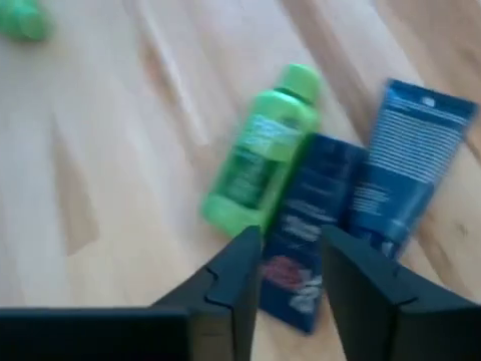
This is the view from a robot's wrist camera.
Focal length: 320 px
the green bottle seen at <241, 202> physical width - 3.4 cm
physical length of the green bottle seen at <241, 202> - 9.8 cm
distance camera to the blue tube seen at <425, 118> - 16.2 cm
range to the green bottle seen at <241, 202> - 16.9 cm
